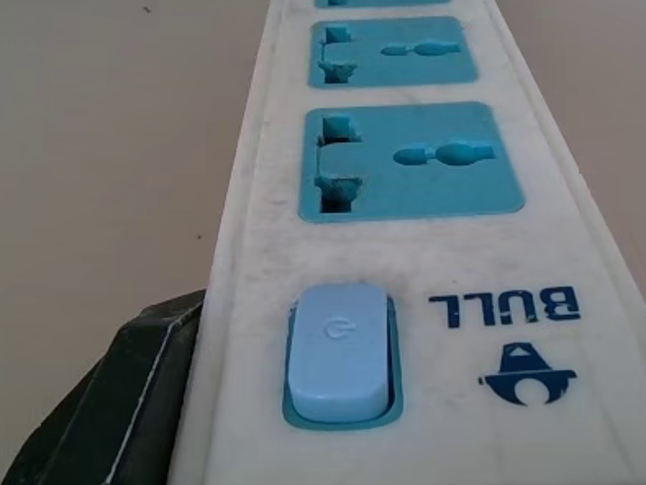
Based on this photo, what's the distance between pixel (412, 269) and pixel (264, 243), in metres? Roughly 0.021 metres.
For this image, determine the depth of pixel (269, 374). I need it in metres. Roughly 0.072 metres.
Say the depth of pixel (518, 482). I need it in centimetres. Roughly 6.1 centimetres.
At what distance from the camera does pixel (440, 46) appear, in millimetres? Roughly 139 millimetres.
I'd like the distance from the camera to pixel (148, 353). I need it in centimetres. Roughly 7.2 centimetres.
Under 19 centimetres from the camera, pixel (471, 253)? Yes.
